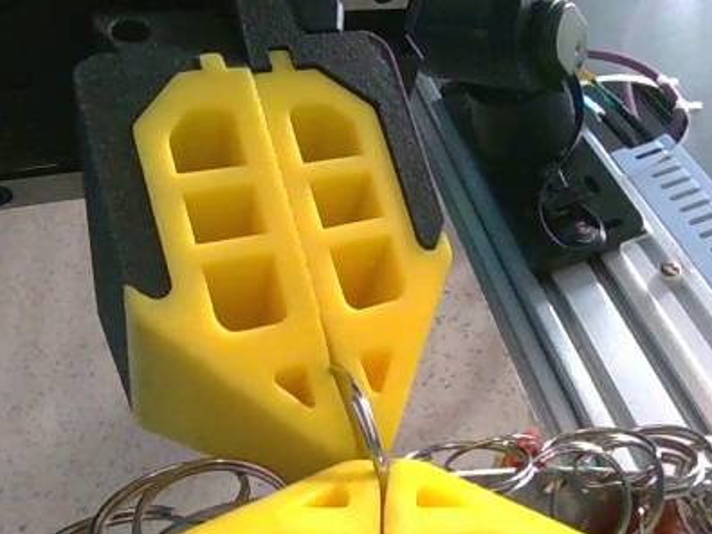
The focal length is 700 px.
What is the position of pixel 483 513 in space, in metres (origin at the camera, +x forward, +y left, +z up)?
(0.076, -0.014, -0.026)

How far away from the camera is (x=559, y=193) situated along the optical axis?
419 mm

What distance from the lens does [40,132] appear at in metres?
0.129

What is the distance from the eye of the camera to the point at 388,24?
15.2 centimetres

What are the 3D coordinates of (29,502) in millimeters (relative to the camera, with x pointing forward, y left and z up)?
(411, 188, -136)

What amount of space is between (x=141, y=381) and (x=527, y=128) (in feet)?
1.157

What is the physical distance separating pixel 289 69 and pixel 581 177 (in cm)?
34.7

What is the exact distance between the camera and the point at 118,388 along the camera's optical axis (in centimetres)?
44.7

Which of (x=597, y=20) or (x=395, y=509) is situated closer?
(x=395, y=509)

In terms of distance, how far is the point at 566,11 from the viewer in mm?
350

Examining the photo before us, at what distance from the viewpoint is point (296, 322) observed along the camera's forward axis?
98mm

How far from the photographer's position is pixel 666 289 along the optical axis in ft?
1.219

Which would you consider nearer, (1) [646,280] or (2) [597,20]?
(1) [646,280]

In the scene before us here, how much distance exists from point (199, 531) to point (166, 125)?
5.5 cm

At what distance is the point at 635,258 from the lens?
1.276 feet

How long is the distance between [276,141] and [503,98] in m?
0.324

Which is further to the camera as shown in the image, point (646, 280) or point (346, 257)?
point (646, 280)
